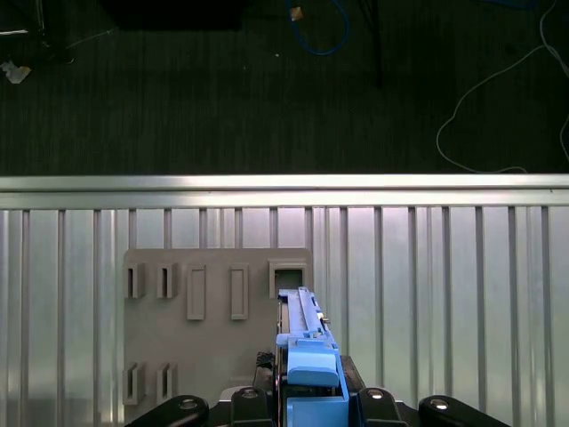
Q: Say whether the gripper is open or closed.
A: It looks closed on an object.
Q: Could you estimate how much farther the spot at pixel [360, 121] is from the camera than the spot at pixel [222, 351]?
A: about 83.8 centimeters
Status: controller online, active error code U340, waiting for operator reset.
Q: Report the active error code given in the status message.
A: The active error code is U340.
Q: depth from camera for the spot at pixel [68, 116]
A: about 118.9 centimeters
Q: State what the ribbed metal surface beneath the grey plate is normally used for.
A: It is normally used as a work surface for supporting or mounting parts and fixtures.
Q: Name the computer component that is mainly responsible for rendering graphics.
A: The graphics processing unit (GPU)
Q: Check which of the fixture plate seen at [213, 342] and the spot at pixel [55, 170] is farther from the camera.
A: the spot at pixel [55, 170]
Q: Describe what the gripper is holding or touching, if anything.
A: The gripper appears to be holding a light blue part.
